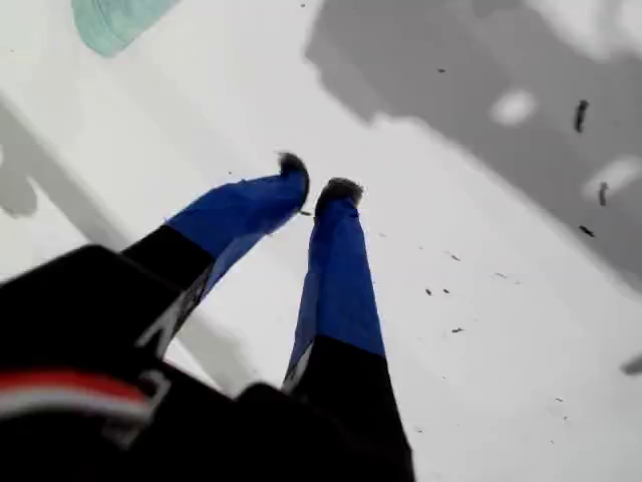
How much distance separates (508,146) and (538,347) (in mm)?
105

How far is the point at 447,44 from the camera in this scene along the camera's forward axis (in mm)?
179

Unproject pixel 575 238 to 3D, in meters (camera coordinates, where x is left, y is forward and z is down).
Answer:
(-0.102, 0.196, -0.001)

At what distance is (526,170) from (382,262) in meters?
0.088

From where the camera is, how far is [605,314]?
0.685 ft

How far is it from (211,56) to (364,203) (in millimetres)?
101

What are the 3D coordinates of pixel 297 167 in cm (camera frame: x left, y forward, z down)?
(1.0, 24.7, -3.7)

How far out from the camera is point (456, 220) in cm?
21.8

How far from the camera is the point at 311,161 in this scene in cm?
24.0

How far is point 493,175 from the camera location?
0.198 m

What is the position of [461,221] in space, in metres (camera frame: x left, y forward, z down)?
(-0.063, 0.217, -0.009)

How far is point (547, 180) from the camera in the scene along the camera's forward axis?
0.620 feet

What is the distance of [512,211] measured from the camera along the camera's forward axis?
0.203 m

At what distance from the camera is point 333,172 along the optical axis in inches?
9.38

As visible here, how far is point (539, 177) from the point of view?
7.47 inches
